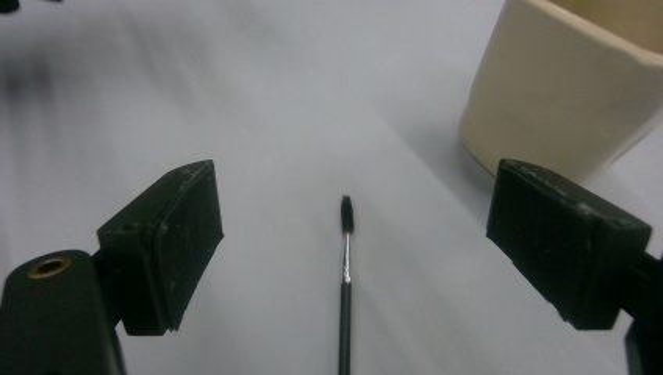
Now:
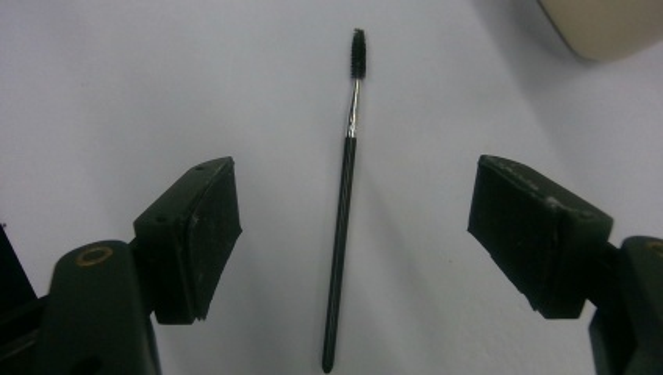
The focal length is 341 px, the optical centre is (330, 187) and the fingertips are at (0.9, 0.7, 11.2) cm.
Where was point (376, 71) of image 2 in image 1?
[363, 226]
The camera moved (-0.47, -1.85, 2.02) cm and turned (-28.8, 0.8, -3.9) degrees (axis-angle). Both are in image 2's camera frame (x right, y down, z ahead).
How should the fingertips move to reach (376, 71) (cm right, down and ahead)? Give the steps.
Match in image 1: (363, 226)
Lens distortion: small
Corrected for the turn = (363, 226) rotated by (28.8, -0.8, 3.9) degrees = (364, 50)
Shift in y = 50 − 71 = -21 px
Pixels from centre = 50 − 187 = -137 px
Depth = (focal length × move down − pixels from centre × move ahead) ÷ shift = (341 × (-1.85) − (-137) × 2.02) ÷ (-21) = (-630.85 − (-276.74)) ÷ (-21) = -354.11 ÷ (-21) = 16.9 cm
Right of the camera = (x − centre x) × depth ÷ focal length = (376 − 330) × 16.9 ÷ 341 = 2.3 cm
Down from the camera = (y − centre y) × depth ÷ focal length = (71 − 187) × 16.9 ÷ 341 = -5.7 cm
Offset = (right, down, depth) − fingertips = (2.3, -5.7, 16.9) − (0.9, 0.7, 11.2) = (1.4, -6.4, 5.7) cm
Between the fingers? no
